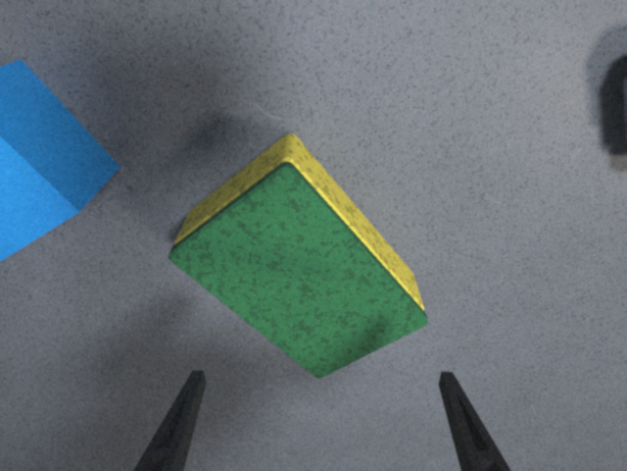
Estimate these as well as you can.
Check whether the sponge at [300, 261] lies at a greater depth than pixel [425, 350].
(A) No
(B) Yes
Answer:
A
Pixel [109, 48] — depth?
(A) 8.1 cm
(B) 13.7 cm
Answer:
B
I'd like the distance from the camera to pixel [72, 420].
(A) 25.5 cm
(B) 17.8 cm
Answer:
A
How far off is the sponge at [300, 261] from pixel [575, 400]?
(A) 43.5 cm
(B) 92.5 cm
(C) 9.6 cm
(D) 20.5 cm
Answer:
D
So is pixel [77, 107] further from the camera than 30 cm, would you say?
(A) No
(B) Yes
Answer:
A
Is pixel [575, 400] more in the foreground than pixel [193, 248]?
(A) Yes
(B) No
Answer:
B
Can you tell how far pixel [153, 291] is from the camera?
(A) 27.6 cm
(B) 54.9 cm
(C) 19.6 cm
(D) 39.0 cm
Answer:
C
